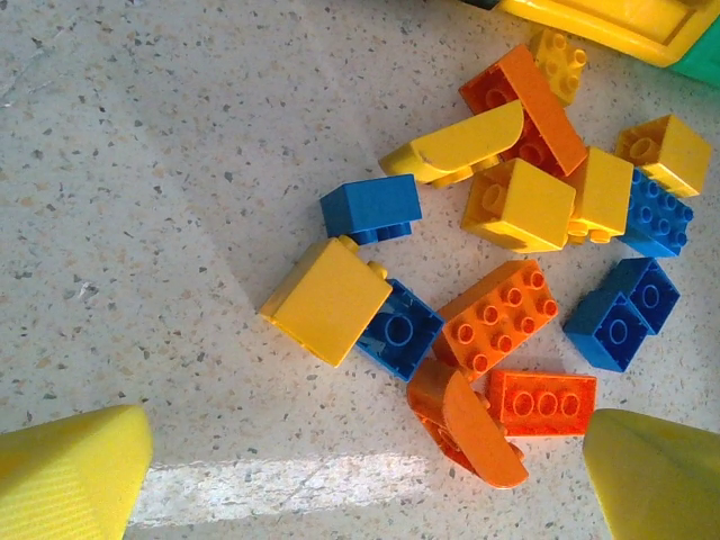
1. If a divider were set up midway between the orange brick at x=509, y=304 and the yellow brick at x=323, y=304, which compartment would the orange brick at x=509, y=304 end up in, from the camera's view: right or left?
right
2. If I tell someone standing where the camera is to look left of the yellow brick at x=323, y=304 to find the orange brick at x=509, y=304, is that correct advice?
no
